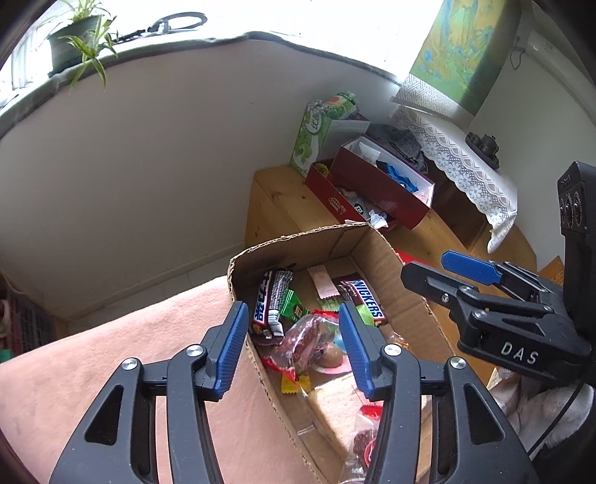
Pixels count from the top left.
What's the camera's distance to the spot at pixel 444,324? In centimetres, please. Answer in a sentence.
From the lens, the spot at pixel 444,324 is about 57 centimetres away.
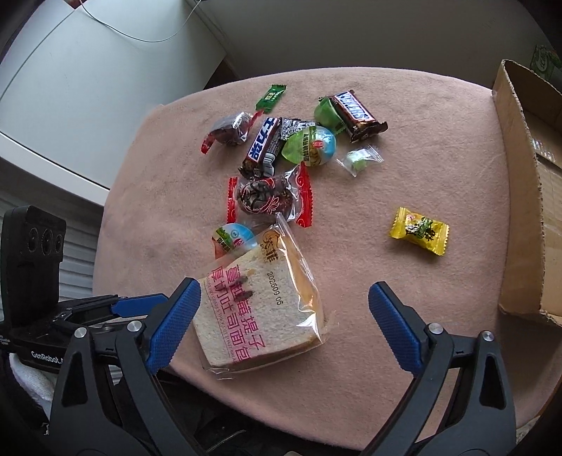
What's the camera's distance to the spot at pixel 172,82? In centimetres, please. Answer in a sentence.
From the lens, the spot at pixel 172,82 is about 46 centimetres away.
